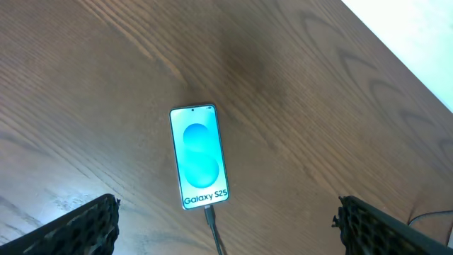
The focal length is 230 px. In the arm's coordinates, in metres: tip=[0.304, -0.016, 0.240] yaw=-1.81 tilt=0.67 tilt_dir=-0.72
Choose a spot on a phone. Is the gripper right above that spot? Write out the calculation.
Phone: pixel (195, 131)
Where the gripper would land: (166, 171)
Error right in the image: about 0.039 m
Error up in the image: about 0.059 m
Image right, in the arm's axes = (cos(yaw), sin(yaw)) = (cos(-1.81), sin(-1.81)) = (-0.237, -0.972)
Image up, in the arm's axes = (-sin(yaw), cos(yaw)) = (0.972, -0.237)
Move = error right * image right + error up * image up = 0.039 * (-0.237, -0.972) + 0.059 * (0.972, -0.237) = (0.048, -0.052) m
Goal = tip + move = (0.304, -0.016) + (0.048, -0.052) = (0.352, -0.068) m
Distance to move = sqrt(0.048^2 + (-0.052)^2) = 0.071 m
Lined up (within 0.02 m)? 0.071 >= 0.02, so no
